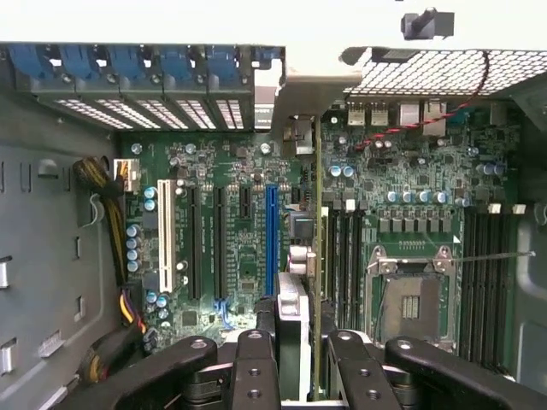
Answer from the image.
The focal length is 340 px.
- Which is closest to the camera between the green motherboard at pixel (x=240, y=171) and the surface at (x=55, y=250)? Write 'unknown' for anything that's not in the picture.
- Looks like the surface at (x=55, y=250).
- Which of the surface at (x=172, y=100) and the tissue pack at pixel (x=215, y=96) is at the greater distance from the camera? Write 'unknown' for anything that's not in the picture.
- unknown
